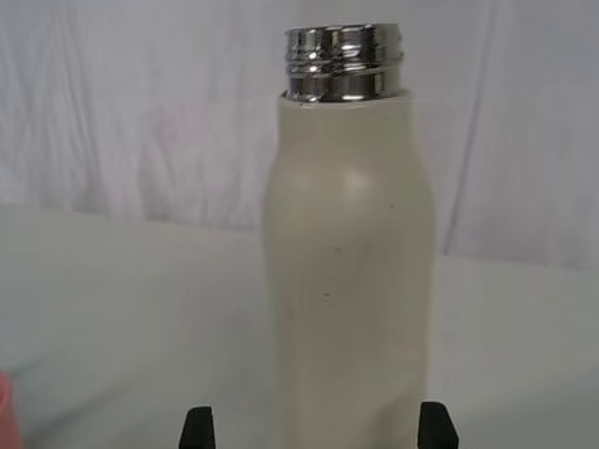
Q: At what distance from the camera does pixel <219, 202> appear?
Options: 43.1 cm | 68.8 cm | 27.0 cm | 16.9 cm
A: 68.8 cm
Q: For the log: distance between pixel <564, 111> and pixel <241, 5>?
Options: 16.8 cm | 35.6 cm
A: 35.6 cm
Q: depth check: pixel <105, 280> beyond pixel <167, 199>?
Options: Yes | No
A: No
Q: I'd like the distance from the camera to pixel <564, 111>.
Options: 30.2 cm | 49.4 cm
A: 49.4 cm
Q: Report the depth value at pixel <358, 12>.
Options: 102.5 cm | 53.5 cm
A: 53.5 cm
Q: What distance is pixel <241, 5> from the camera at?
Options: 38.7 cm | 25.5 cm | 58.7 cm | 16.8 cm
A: 58.7 cm
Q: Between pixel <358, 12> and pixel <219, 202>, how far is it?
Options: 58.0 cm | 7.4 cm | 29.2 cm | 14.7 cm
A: 29.2 cm
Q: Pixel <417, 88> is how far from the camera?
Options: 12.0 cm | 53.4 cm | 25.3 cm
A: 53.4 cm
